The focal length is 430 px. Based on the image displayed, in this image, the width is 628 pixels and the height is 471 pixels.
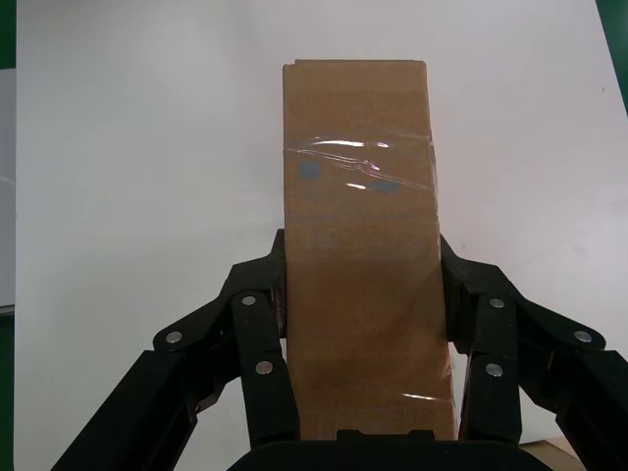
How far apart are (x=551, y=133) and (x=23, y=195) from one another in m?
0.496

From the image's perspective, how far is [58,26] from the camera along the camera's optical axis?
16.82 inches

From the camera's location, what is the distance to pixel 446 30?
425mm

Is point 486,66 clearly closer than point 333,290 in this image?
No

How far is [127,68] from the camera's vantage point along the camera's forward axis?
1.369 feet

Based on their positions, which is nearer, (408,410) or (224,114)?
(408,410)

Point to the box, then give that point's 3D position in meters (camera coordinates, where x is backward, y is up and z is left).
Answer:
[359,196], at (-0.148, 0.013, -0.016)

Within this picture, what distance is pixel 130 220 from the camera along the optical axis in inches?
15.28

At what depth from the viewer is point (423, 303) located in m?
0.141

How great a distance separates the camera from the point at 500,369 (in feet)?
0.298

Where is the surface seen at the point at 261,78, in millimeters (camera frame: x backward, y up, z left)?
(-416, 151, 50)

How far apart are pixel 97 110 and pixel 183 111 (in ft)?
0.260

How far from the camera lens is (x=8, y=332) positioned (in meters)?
1.106

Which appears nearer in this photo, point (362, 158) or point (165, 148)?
point (362, 158)

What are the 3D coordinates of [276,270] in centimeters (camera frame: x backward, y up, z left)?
(-13.6, -1.1, 1.2)

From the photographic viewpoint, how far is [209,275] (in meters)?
0.378

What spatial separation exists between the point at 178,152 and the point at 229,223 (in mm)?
83

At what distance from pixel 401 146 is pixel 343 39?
319mm
